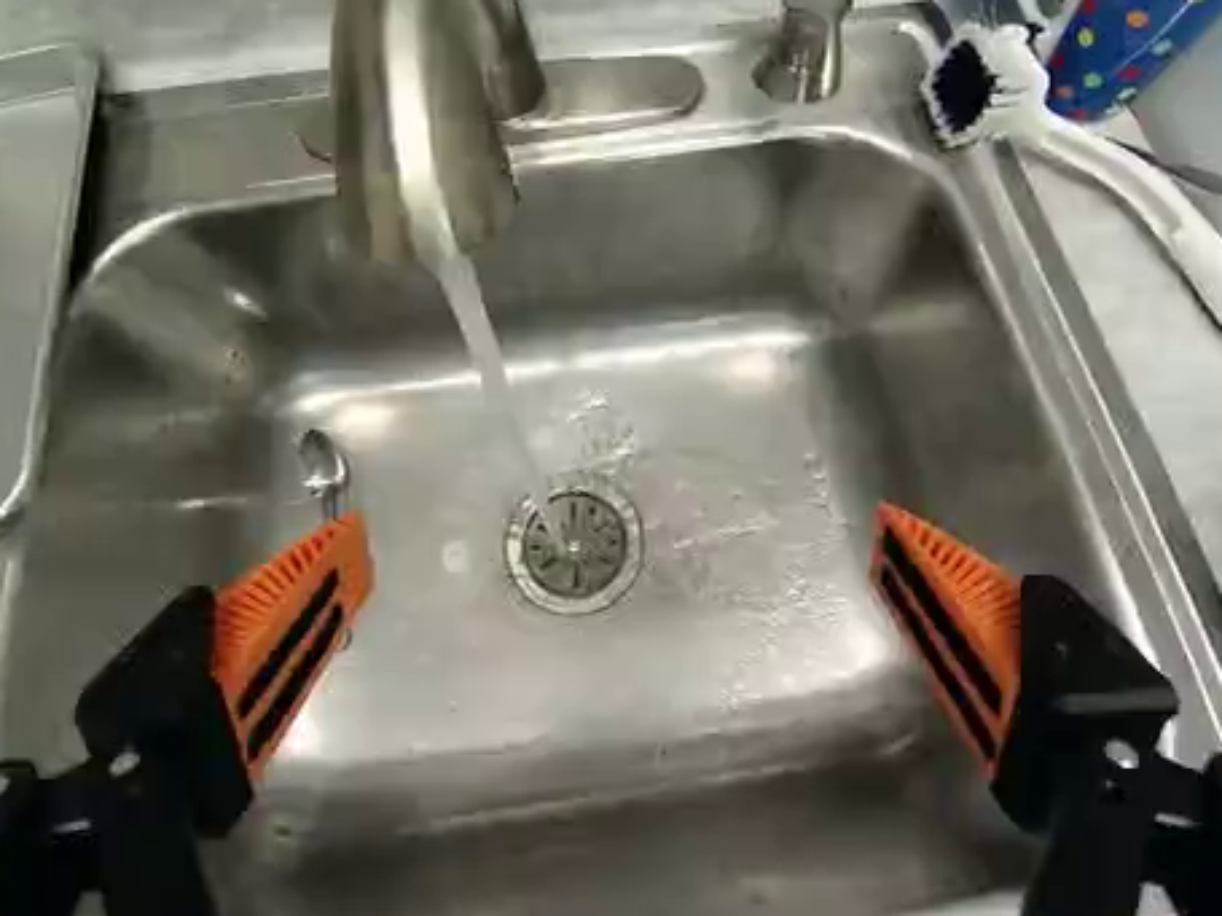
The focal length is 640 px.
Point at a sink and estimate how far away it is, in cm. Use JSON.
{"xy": [782, 460], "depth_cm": 53.9}
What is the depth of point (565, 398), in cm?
56.0
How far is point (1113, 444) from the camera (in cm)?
32.7
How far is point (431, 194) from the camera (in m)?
0.172
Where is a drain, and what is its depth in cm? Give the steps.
Location: (570, 546)
Edge pixels: (506, 546), (640, 546)
Size in pixels = 640 - 506 = 134 px
Physical size ~ 11.0 cm
Depth = focal length * physical size / size in pixels = 640 * 11.0 / 134 = 52.5 cm
